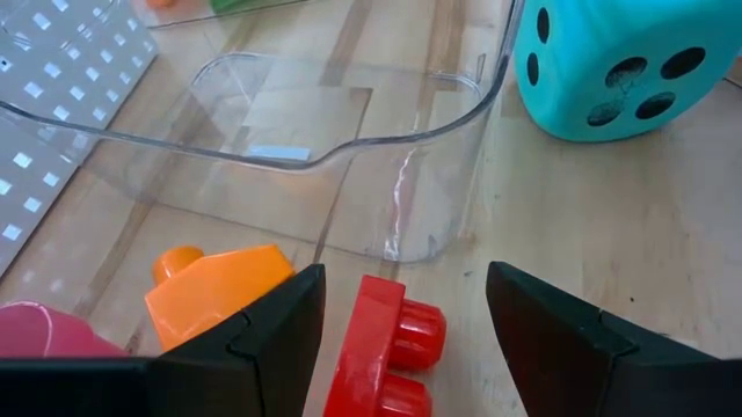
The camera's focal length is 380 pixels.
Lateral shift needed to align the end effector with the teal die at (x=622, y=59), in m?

right: 0.101 m

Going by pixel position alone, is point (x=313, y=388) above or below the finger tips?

below

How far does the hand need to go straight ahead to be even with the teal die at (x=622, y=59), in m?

0.085 m

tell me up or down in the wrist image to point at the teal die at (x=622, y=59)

up

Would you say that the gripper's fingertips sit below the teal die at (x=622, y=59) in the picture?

yes

